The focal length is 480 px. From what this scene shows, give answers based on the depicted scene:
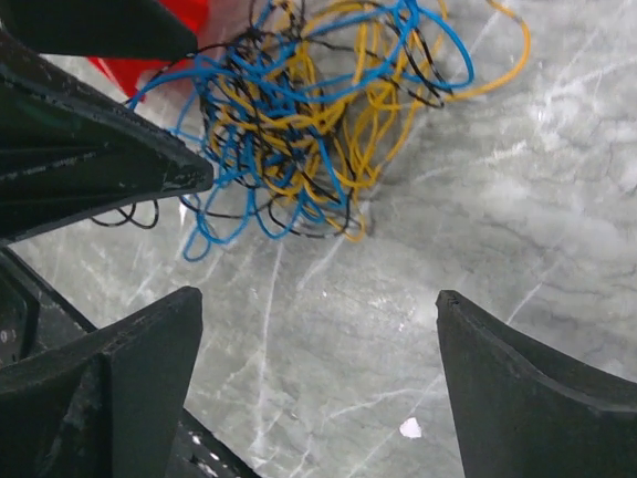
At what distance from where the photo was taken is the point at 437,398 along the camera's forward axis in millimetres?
190

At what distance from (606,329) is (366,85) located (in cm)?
12.7

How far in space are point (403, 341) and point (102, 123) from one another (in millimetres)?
137

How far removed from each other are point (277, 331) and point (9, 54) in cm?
16.4

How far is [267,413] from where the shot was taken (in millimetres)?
248

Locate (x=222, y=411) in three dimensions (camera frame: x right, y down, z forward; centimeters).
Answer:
(-5.3, 9.6, 26.8)

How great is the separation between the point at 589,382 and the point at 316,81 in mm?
183

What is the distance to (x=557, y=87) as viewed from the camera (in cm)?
16.2

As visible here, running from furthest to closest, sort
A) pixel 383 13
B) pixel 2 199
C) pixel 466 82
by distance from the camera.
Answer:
pixel 383 13 → pixel 466 82 → pixel 2 199

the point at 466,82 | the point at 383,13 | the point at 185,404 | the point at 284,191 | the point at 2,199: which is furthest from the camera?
the point at 185,404

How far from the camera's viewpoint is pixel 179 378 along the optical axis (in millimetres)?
128

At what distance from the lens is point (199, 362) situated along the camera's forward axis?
281 millimetres

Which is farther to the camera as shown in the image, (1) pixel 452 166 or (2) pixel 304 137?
(2) pixel 304 137

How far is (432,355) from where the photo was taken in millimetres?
191

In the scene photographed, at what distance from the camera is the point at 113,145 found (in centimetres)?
14.8

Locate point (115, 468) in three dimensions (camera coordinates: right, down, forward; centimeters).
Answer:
(-3.9, 4.4, 9.3)

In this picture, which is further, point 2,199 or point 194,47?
point 194,47

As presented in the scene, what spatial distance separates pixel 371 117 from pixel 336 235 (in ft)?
0.177

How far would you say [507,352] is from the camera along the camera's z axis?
0.090 metres

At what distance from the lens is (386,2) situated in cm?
20.3

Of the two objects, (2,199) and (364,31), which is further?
(364,31)

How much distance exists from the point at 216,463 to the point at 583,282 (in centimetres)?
21.6

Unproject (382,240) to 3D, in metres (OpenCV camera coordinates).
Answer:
(0.027, 0.001, 0.205)
